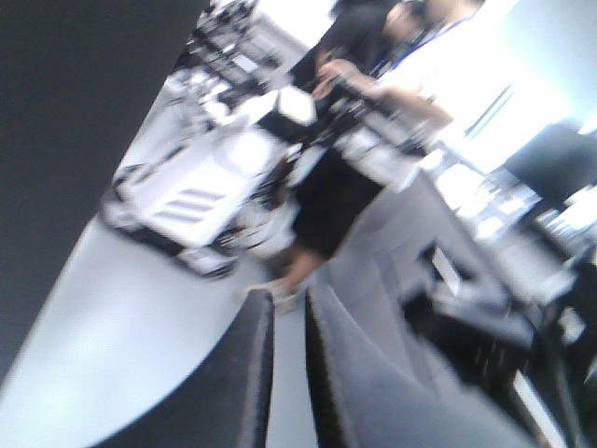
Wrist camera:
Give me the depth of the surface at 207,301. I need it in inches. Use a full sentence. From the lens, the surface at 207,301 is about 69.5 inches away.
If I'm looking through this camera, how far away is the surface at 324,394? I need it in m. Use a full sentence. The camera is separated from the surface at 324,394 by 0.086 metres.
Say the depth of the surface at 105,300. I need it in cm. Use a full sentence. The surface at 105,300 appears at a camera distance of 150.2 centimetres.
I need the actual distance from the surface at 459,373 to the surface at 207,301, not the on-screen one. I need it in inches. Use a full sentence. Between the surface at 459,373 and the surface at 207,301, the distance is 61.6 inches.
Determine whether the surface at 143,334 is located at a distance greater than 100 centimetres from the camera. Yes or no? Yes
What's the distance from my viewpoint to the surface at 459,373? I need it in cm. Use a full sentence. The estimated depth of the surface at 459,373 from the camera is 28.0 centimetres.
